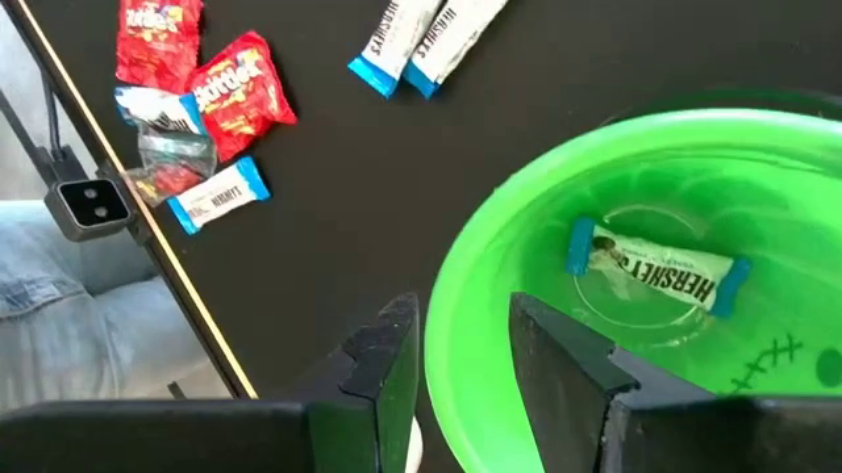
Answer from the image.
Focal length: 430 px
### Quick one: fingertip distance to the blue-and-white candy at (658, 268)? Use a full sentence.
The blue-and-white candy at (658, 268) sits 16.7 centimetres from the gripper's fingertips.

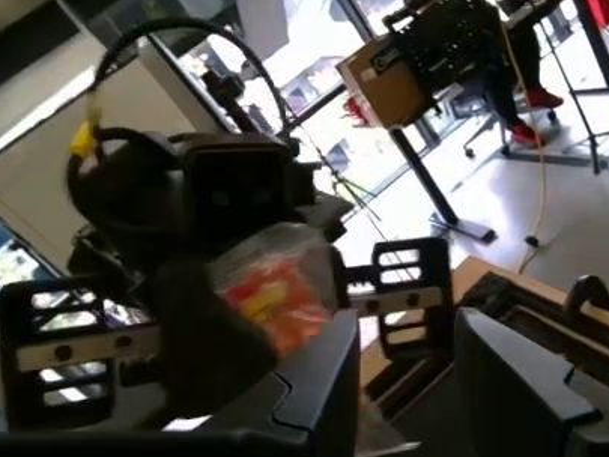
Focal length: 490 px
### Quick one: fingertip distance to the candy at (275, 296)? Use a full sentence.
The candy at (275, 296) sits 3.9 centimetres from the gripper's fingertips.

